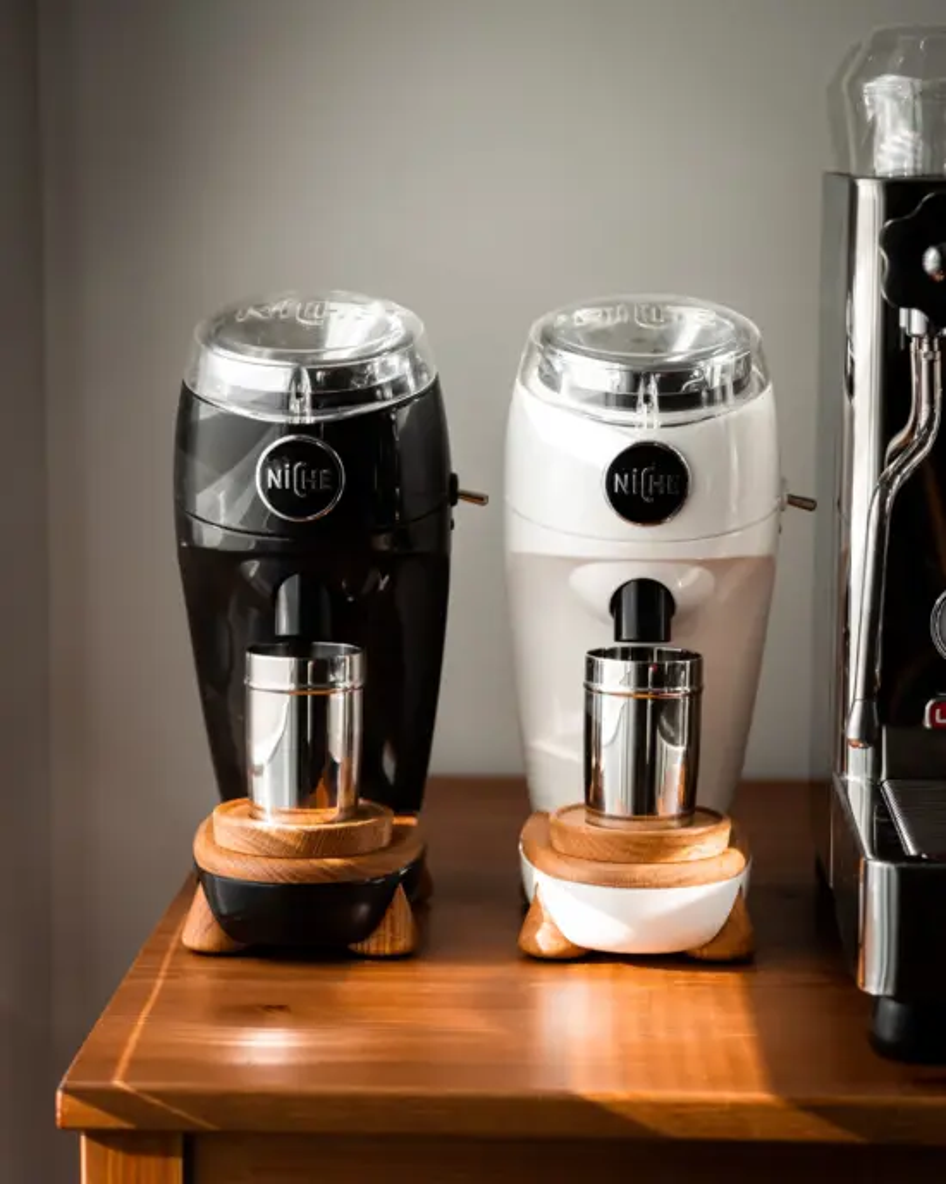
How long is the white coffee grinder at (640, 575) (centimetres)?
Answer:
30.2 centimetres
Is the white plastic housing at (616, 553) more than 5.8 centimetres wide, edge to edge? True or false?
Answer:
true
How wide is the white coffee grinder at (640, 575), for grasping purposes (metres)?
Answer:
0.119 metres
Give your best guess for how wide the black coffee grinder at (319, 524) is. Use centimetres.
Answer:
13.9 centimetres
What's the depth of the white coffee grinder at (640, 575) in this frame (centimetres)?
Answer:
114.1 centimetres
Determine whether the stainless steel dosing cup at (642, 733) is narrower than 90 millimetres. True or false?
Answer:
true
